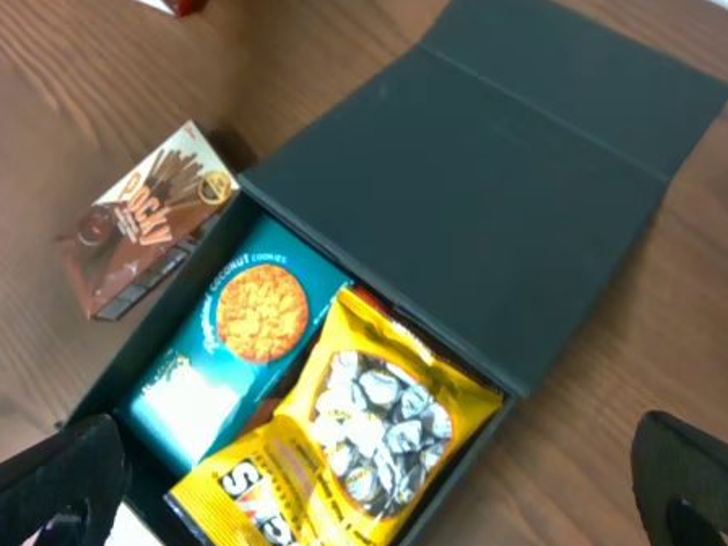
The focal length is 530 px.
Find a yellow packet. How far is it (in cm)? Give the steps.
Pixel: (311, 489)
Endpoints: (280, 407), (407, 516)
Size in pixels = √((407 − 280)² + (516 − 407)²) = 167 px
True size ≈ 9.5 cm
Distance = focal length × true size ÷ size in pixels = 530 × 9.5 ÷ 167 = 30.1 cm
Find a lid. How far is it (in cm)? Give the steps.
Pixel: (473, 181)
Endpoints: (378, 74), (628, 245)
Size in pixels = √((628 − 378)² + (245 − 74)²) = 303 px
True size ≈ 19.9 cm
Distance = focal length × true size ÷ size in pixels = 530 × 19.9 ÷ 303 = 34.8 cm
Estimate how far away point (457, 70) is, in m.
0.38
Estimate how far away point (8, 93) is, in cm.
47.9
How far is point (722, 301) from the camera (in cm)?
31.5
